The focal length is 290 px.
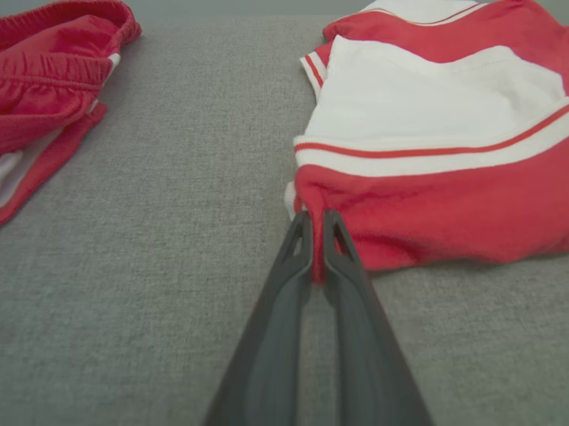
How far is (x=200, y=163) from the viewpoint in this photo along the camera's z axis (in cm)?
15.0

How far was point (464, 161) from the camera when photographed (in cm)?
12.4

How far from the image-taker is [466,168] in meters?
0.121

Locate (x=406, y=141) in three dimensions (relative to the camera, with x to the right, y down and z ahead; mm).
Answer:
(57, -33, 130)

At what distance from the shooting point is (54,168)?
0.150 metres

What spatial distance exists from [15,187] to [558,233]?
241 mm

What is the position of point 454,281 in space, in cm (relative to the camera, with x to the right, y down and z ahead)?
(6.7, 2.7, 11.0)

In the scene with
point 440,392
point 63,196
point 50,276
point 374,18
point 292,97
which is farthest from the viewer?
point 374,18

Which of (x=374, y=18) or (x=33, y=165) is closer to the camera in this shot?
(x=33, y=165)

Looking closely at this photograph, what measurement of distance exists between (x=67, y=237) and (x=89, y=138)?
67mm

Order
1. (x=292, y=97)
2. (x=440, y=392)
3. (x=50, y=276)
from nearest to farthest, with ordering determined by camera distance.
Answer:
(x=440, y=392), (x=50, y=276), (x=292, y=97)

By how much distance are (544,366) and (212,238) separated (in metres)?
0.133

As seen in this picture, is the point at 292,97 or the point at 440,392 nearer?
the point at 440,392

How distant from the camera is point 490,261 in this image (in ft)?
0.351

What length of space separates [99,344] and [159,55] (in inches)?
8.35

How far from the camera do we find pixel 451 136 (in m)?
0.136

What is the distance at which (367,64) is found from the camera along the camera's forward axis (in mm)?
176

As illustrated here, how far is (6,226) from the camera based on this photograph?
134mm

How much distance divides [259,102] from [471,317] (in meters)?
0.158

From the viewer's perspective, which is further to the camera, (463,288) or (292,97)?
(292,97)

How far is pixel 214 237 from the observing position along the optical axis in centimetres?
12.6

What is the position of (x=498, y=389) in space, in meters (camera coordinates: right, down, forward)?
(0.071, 0.059, 0.091)

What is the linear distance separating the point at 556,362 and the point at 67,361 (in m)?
0.171
